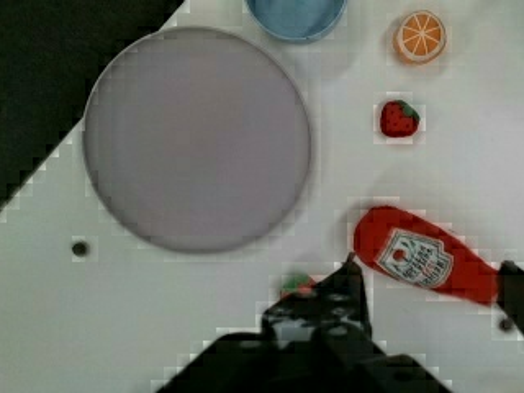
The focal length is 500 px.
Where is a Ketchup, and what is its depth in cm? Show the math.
Location: (462, 277)
Opposite edges: (418, 285), (438, 226)
Size in the image = sqrt((438 - 418)^2 + (285 - 226)^2) = 62 px
Actual size: about 6.9 cm
Distance = focal length * actual size / size in the image = 500 * 6.9 / 62 = 55.6 cm
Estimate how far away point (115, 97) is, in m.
0.531
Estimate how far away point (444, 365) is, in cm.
59.1
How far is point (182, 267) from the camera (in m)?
0.590
